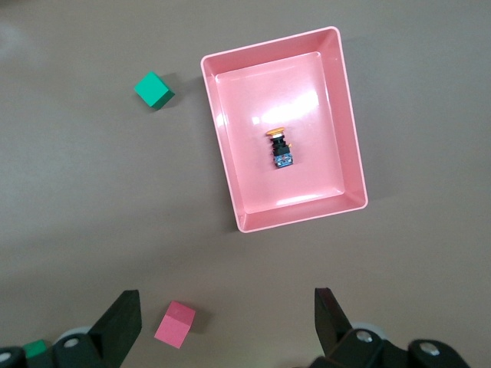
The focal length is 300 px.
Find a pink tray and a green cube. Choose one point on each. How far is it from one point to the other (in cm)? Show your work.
Pink tray: pixel (287, 82), depth: about 60.3 cm
Green cube: pixel (152, 88), depth: about 55.9 cm
Offset in the image plane: about 26.2 cm
Depth offset = 60.3 - 55.9 = 4.4 cm
Straight-line distance = sqrt(offset in the image plane^2 + depth offset^2) = sqrt(26.2^2 + 4.4^2) = 26.6 cm
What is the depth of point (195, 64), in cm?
60.0
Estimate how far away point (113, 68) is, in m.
0.60
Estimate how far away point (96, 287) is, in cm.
67.8
